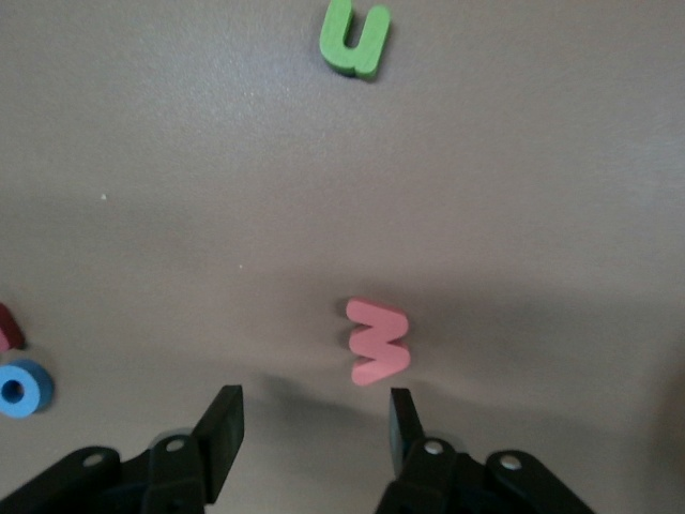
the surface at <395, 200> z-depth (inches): 6.6
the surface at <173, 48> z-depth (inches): 6.5
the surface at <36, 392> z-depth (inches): 7.2
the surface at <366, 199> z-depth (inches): 6.6
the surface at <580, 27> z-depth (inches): 6.0
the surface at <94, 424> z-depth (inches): 7.5
